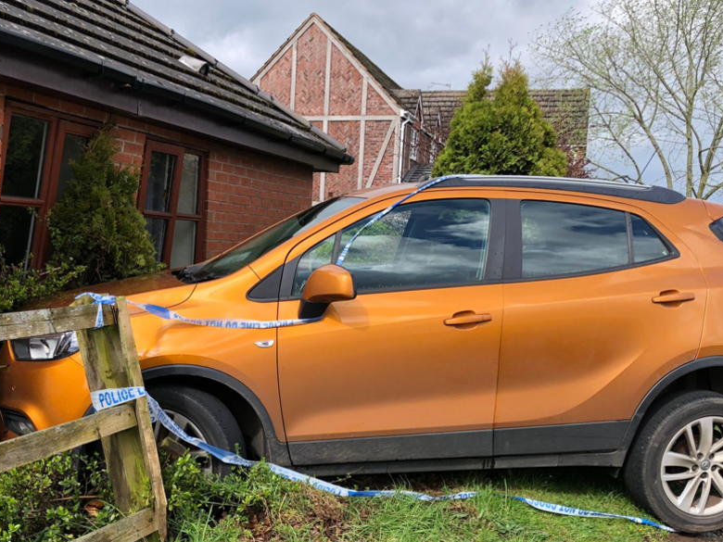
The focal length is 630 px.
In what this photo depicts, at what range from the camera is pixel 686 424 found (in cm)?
348

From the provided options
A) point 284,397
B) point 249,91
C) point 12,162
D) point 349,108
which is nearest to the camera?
point 284,397

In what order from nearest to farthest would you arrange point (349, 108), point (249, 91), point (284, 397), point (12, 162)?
point (284, 397) < point (12, 162) < point (249, 91) < point (349, 108)

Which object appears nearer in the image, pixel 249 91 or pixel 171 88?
pixel 171 88

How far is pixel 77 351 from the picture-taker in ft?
9.86

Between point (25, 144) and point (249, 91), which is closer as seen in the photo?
point (25, 144)

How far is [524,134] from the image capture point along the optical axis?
9.45 metres

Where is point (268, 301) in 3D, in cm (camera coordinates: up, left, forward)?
(-16, 48, 322)

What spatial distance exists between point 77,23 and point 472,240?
3884 millimetres

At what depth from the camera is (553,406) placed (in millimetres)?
3411

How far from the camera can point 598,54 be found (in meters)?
18.3

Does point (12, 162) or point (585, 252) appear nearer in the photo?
point (585, 252)

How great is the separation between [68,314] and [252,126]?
391 centimetres

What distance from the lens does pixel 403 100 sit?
25.3 m

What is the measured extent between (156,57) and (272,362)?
156 inches

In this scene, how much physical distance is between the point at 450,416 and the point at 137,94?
348cm

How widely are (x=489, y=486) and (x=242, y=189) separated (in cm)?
419

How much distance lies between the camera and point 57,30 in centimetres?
462

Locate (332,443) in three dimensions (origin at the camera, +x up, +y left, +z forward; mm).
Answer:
(-891, 152, 3248)

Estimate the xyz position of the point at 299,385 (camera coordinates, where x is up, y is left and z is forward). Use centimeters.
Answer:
(-58, 31, 317)

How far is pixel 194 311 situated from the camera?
313cm

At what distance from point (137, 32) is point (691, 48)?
1621 centimetres

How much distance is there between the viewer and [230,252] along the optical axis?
391 centimetres
